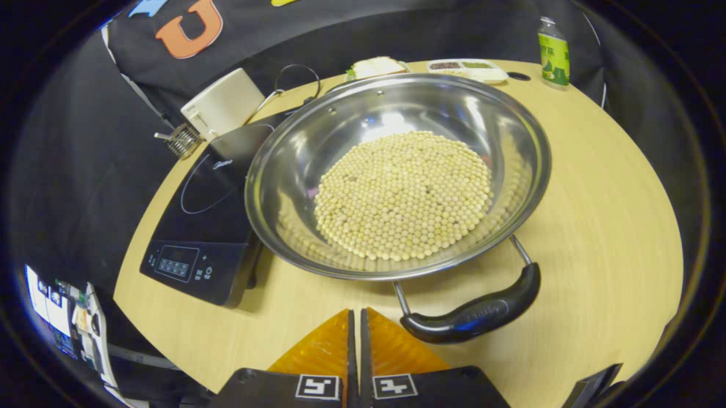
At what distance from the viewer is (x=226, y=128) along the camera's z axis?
50.4 centimetres

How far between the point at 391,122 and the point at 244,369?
12.31 inches

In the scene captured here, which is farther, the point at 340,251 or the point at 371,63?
the point at 371,63

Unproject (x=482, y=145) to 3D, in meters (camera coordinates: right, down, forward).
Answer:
(0.131, -0.074, 0.228)

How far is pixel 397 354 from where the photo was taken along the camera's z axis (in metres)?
0.085

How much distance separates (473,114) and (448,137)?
47 mm

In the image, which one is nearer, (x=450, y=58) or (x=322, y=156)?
(x=322, y=156)

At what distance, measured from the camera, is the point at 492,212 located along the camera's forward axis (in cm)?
18.0

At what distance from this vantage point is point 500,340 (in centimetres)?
12.6

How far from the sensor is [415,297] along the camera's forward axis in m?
0.179

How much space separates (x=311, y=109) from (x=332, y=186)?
125 mm

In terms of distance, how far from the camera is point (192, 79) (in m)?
0.573

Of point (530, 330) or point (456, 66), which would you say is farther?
point (456, 66)

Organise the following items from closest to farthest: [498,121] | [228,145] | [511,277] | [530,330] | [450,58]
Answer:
[530,330], [511,277], [498,121], [228,145], [450,58]

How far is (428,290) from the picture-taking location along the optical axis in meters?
0.179

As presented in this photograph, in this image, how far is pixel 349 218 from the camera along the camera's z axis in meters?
0.231

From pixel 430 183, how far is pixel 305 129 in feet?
0.578

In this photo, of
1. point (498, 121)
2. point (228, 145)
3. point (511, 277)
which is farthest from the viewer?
point (228, 145)

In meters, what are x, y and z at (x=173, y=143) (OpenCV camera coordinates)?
(-0.580, -0.228, 0.529)

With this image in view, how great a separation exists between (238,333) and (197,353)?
0.313 ft

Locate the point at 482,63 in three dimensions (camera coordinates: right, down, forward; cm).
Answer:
(27.6, -37.3, 39.5)

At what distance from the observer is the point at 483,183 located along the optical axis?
0.208m

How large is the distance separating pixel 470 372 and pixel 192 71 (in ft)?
3.370
